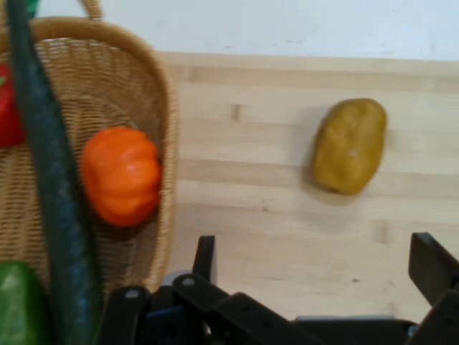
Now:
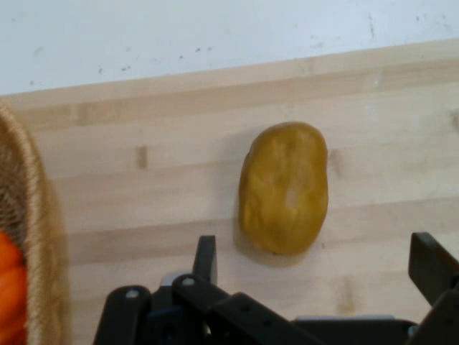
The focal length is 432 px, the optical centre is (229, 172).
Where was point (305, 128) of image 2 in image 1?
[374, 103]
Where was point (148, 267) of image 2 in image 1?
[232, 189]
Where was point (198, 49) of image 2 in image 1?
[288, 41]
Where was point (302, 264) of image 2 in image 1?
[351, 206]
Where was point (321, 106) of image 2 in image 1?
[384, 95]
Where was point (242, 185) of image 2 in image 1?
[318, 135]
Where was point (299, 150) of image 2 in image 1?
[367, 116]
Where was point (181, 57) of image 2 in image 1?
[273, 44]
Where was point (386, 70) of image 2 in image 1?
[441, 77]
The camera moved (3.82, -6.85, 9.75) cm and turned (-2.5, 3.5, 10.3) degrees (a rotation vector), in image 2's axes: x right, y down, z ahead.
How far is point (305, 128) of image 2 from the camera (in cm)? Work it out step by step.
Match in image 1: (374, 103)
Lens distortion: small
With the camera's turn undone = (374, 103) rotated by (2.5, -3.5, -10.3) degrees = (330, 63)
Parallax in y = 63 − 128 = -65 px
Pixels from centre = 63 − 172 = -109 px
Depth = (focal length × move down − pixels from centre × move ahead) ÷ parallax = (432 × (-6.85) − (-109) × 9.75) ÷ (-65) = (-2959.2 − (-1062.75)) ÷ (-65) = -1896.45 ÷ (-65) = 29.2 cm
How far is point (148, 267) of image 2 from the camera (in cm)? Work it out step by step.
Match in image 1: (232, 189)
Lens distortion: small
With the camera's turn undone = (232, 189) rotated by (2.5, -3.5, -10.3) degrees = (207, 172)
Parallax in y = 172 − 267 = -95 px
Pixels from centre = 172 − 172 = 0 px
Depth = (focal length × move down − pixels from centre × move ahead) ÷ parallax = (432 × (-6.85) − 0 × 9.75) ÷ (-95) = (-2959.2 − 0) ÷ (-95) = -2959.2 ÷ (-95) = 31.1 cm
